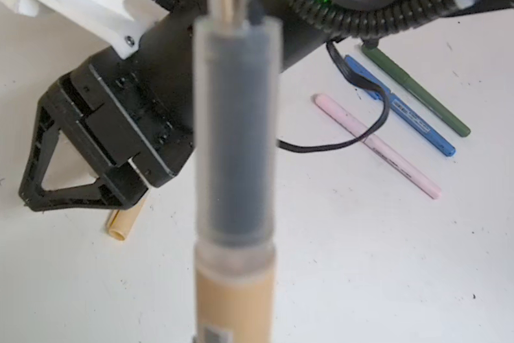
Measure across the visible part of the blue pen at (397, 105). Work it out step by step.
Real size ≈ 13.8 cm
Edges: (344, 58), (452, 154)
Apparent size = √((452 − 344)² + (154 − 58)²) = 144 px
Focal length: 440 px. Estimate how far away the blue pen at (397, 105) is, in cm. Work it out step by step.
Depth = focal length × real size / apparent size = 440 × 13.8 / 144 = 42.2 cm
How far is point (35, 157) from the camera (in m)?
0.231
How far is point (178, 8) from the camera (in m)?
0.208
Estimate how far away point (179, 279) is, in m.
0.301
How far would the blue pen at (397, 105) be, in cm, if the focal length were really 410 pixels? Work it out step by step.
Depth = focal length × real size / apparent size = 410 × 13.8 / 144 = 39.3 cm
